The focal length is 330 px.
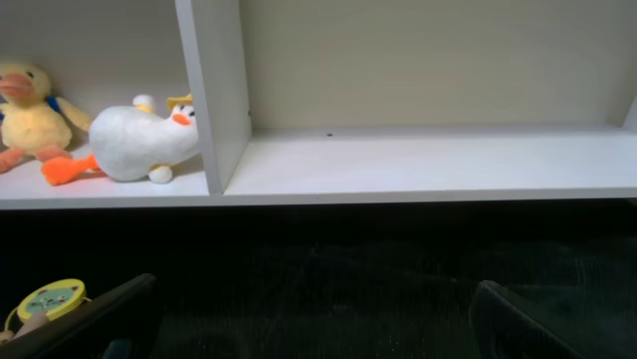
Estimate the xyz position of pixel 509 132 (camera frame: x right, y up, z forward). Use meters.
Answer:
(0.265, 0.070, 0.446)

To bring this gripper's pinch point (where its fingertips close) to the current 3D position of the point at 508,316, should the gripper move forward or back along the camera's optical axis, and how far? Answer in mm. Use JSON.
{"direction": "back", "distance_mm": 21}

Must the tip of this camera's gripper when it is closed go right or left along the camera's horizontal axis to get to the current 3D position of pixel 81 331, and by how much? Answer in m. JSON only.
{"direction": "left", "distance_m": 0.049}

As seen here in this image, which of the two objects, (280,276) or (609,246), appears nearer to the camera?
(280,276)

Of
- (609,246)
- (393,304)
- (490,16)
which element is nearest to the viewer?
(393,304)

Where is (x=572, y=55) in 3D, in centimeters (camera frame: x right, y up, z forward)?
(33.9, 16.9, 42.9)

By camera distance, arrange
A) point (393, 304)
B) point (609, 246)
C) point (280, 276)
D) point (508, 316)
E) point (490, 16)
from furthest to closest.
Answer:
point (490, 16) → point (609, 246) → point (280, 276) → point (393, 304) → point (508, 316)

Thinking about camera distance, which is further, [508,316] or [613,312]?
[613,312]

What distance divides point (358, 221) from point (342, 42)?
23.3 centimetres

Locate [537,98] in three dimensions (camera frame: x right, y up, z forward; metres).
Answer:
(0.311, 0.119, 0.454)

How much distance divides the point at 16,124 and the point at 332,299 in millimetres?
407

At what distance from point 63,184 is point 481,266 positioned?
1.477ft

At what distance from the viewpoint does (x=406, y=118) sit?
468 millimetres

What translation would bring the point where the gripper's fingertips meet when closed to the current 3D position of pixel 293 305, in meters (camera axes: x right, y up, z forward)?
(-0.023, -0.087, 0.211)

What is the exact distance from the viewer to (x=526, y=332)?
0.072 meters

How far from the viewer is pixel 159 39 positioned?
1.285ft

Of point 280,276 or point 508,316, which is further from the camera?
point 280,276

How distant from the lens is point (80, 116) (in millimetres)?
418

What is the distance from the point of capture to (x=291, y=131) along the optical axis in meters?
0.464

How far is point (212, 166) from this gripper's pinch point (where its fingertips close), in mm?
231

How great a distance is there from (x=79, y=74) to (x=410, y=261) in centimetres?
46.3

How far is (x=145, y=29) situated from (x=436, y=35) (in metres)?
0.359

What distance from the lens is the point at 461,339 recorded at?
275 millimetres

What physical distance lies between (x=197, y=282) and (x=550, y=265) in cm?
37.7

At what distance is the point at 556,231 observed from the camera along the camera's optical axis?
0.396 m

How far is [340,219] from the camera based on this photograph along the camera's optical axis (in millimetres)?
432

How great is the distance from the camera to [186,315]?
0.995 feet
